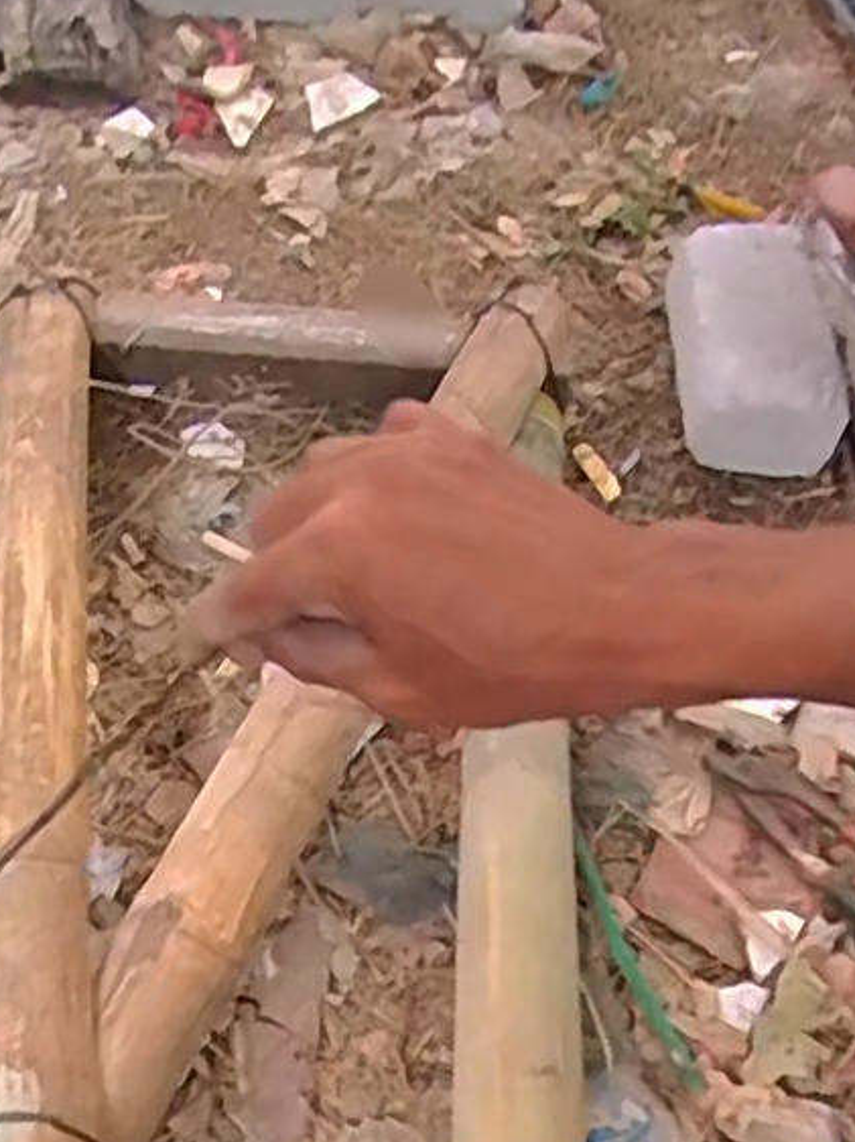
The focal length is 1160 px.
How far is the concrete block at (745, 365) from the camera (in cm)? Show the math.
Endpoints: (739, 223), (773, 477)
Real span ≈ 19.1 cm
Span in the image = √((773 − 739)² + (477 − 223)²) = 256 px
Distance from the camera = focal length × real span ÷ span in the image = 1160 × 19.1 ÷ 256 = 86.5 cm
